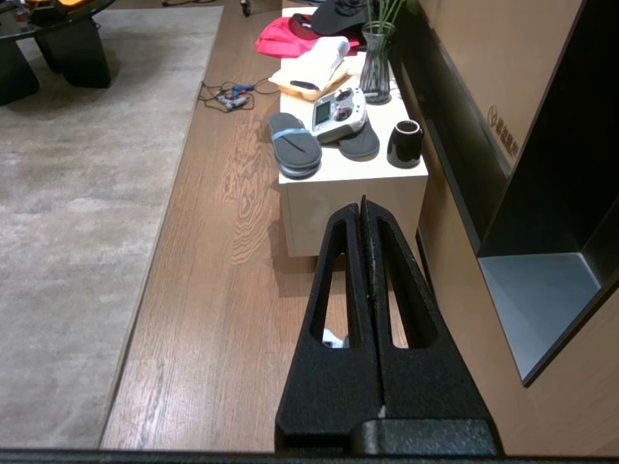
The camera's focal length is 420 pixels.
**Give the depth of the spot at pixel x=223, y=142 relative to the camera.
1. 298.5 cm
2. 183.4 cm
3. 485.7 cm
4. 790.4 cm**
2.

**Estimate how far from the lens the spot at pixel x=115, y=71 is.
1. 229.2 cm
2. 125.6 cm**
1.

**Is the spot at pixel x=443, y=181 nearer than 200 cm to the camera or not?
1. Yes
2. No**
1.

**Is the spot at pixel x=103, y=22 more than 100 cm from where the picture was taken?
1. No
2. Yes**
2.

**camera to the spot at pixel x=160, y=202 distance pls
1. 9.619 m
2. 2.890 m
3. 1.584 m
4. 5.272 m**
3.

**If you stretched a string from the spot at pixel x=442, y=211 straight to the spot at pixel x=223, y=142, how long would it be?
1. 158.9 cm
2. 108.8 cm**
2.

